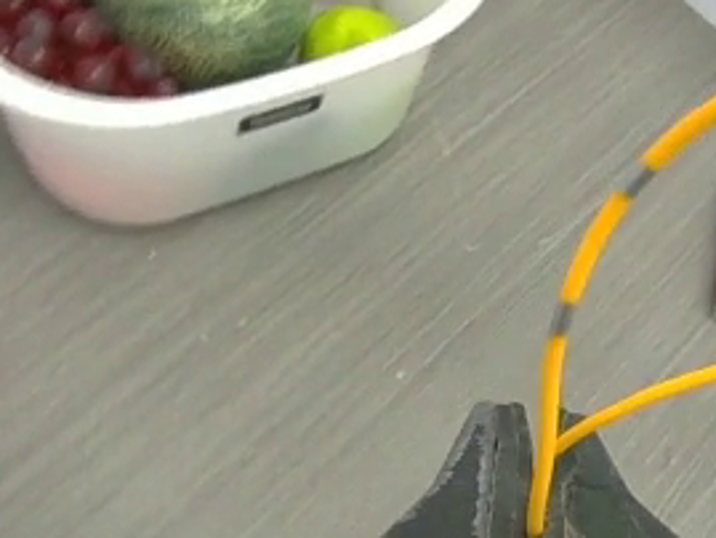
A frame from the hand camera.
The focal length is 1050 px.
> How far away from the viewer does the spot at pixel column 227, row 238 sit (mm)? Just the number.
622
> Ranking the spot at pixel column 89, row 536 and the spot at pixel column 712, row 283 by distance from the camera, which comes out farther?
spot at pixel column 712, row 283
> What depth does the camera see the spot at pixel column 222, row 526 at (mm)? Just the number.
545
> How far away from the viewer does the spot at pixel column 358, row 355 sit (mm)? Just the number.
596
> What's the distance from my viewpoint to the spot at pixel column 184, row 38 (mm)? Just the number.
574
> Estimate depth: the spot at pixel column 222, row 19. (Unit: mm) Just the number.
569
